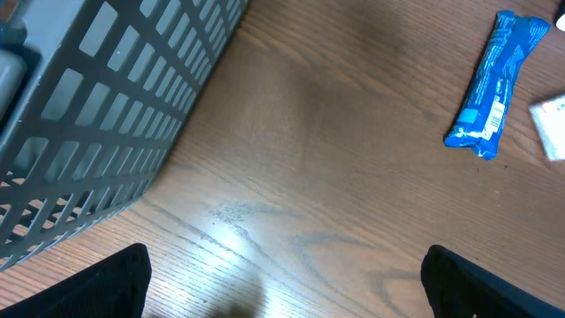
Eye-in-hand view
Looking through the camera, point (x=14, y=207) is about 14 centimeters away.
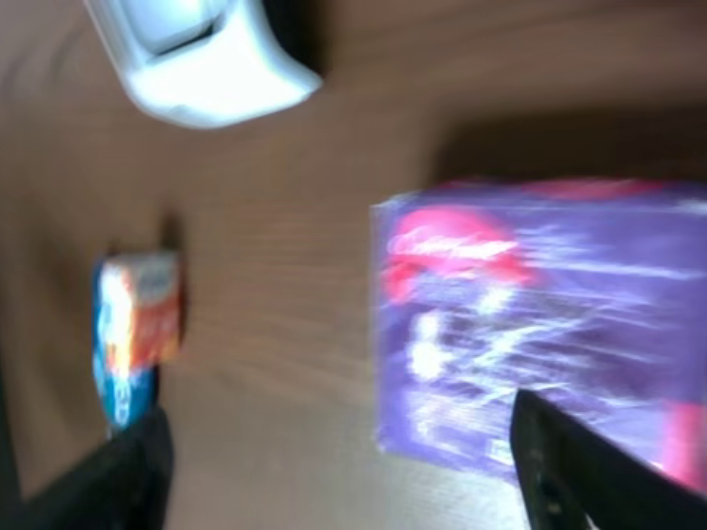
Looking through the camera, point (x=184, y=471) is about 39 centimeters away.
